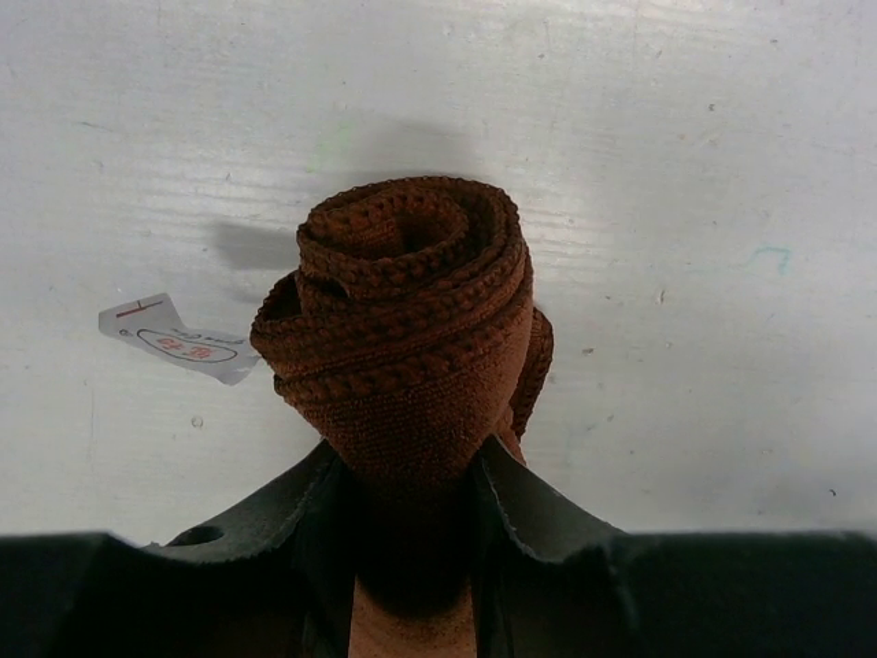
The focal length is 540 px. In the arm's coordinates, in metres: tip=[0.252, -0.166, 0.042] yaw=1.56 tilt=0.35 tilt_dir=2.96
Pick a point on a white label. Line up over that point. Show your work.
White label: at (147, 322)
Spot straight below the gripper: (417, 421)
Error right in the picture ≈ -0.081 m
Error up in the picture ≈ 0.017 m
Picture right, in the arm's axes = (cos(yaw), sin(yaw)) = (cos(1.56), sin(1.56)) = (0.011, 1.000)
Picture up, in the arm's axes = (-sin(yaw), cos(yaw)) = (-1.000, 0.011)
Move = error right * picture right + error up * picture up = -0.081 * (0.011, 1.000) + 0.017 * (-1.000, 0.011) = (-0.018, -0.081) m
Goal = tip + move = (0.252, -0.166) + (-0.018, -0.081) = (0.234, -0.247) m
Distance to move = sqrt((-0.018)^2 + (-0.081)^2) = 0.083 m
Lined up before the move (within 0.02 m)? 0.083 >= 0.02, so no
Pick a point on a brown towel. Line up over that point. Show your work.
Brown towel: at (403, 339)
Spot straight below the gripper: (417, 421)
Error right in the picture ≈ -0.002 m
Error up in the picture ≈ 0.044 m
Picture right, in the arm's axes = (cos(yaw), sin(yaw)) = (cos(1.56), sin(1.56)) = (0.011, 1.000)
Picture up, in the arm's axes = (-sin(yaw), cos(yaw)) = (-1.000, 0.011)
Move = error right * picture right + error up * picture up = -0.002 * (0.011, 1.000) + 0.044 * (-1.000, 0.011) = (-0.044, -0.002) m
Goal = tip + move = (0.252, -0.166) + (-0.044, -0.002) = (0.208, -0.168) m
Distance to move = sqrt((-0.044)^2 + (-0.002)^2) = 0.044 m
Lined up before the move (within 0.02 m)? 0.044 >= 0.02, so no
